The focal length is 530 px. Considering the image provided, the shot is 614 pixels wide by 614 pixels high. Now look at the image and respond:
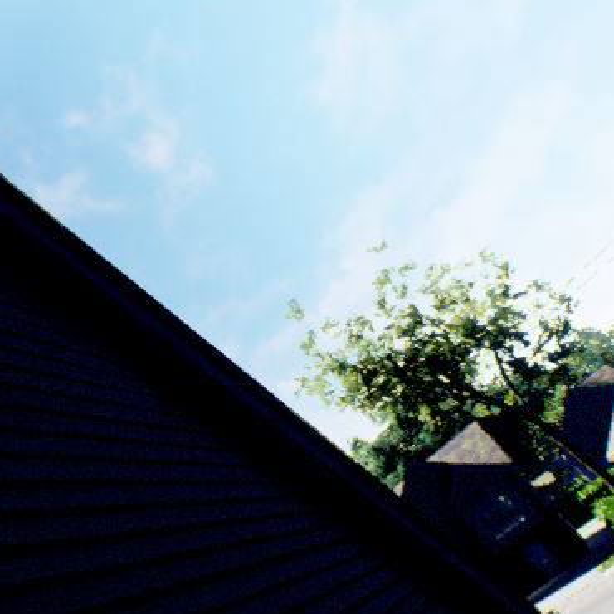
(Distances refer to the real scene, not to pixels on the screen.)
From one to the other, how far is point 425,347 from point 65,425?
1227 inches

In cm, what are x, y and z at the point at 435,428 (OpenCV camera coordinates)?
(1696, 1718, 7489)

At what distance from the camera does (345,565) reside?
419 centimetres

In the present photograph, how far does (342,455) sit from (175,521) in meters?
2.14

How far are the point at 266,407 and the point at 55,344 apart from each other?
179cm

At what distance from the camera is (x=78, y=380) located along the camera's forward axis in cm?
316

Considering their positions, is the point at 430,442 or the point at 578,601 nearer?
the point at 578,601

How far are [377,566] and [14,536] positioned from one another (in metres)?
3.64

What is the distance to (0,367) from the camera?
2637 mm

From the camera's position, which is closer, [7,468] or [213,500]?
[7,468]

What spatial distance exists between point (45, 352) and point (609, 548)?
122ft

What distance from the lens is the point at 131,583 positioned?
7.17 ft

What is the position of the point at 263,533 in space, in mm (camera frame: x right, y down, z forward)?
(-314, 1572, 3512)

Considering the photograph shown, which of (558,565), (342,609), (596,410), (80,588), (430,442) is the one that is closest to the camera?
(80,588)

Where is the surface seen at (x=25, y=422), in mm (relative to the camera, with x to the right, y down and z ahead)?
(-1425, 587, 2454)

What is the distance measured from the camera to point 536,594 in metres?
34.1

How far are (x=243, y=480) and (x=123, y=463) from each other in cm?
128

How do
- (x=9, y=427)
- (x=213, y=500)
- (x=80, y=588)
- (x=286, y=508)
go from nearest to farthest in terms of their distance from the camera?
(x=80, y=588) → (x=9, y=427) → (x=213, y=500) → (x=286, y=508)

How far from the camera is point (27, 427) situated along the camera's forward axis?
2.44m

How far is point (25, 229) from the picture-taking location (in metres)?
3.29

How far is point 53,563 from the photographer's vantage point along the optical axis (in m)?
1.93

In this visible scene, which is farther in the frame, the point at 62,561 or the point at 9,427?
the point at 9,427

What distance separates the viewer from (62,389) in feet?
9.65
